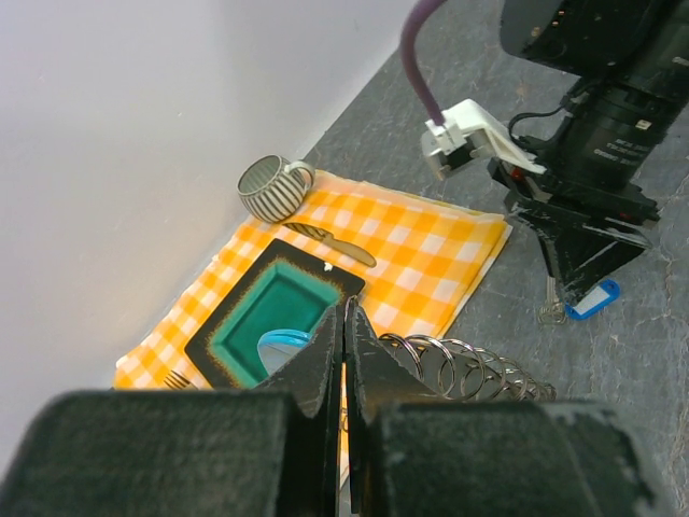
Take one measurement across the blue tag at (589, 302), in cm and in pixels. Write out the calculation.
Real span ≈ 4.9 cm
Opposite edges: (570, 316), (618, 284)
Span in the image = sqrt((618 - 570)^2 + (316 - 284)^2) = 58 px
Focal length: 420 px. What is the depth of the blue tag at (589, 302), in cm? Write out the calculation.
Depth = focal length * real span / span in the image = 420 * 4.9 / 58 = 35.5 cm
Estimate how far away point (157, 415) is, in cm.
3.2
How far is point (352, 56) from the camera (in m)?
0.82
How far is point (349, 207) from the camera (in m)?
0.61
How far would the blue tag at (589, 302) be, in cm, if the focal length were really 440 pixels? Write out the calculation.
Depth = focal length * real span / span in the image = 440 * 4.9 / 58 = 37.2 cm
